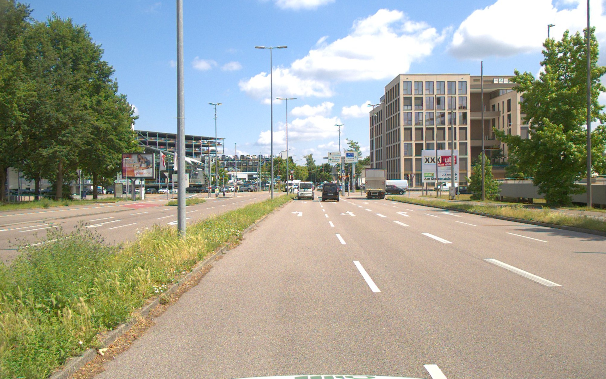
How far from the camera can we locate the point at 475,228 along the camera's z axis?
18.8 metres

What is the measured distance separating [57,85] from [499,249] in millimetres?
46599

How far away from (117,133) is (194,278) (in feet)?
184

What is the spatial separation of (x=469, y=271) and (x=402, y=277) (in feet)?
4.97

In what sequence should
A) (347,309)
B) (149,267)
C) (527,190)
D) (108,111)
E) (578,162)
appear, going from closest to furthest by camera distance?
(347,309), (149,267), (578,162), (527,190), (108,111)

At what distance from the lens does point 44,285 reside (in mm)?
5744

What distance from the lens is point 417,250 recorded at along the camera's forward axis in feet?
40.8

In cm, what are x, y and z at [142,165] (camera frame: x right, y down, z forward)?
(-1927, -233, 5929)

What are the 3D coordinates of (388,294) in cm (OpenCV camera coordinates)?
(116, 148, 734)

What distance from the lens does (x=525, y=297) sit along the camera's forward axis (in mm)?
7244

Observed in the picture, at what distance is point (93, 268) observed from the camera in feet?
22.1

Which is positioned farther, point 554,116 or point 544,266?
point 554,116

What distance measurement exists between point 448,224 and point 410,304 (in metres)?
14.7

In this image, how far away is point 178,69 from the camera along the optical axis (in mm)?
11681

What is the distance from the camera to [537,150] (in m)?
31.7

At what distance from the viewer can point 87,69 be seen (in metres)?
55.0

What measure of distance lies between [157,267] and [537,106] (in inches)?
1203

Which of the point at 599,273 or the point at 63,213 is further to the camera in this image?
the point at 63,213

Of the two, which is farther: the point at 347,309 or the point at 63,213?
the point at 63,213

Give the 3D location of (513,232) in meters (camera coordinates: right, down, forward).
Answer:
(6.85, 1.47, 16.98)

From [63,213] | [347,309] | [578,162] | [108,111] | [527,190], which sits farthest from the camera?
[108,111]

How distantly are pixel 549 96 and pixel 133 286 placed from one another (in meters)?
29.1

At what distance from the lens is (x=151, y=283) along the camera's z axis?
6.57 metres
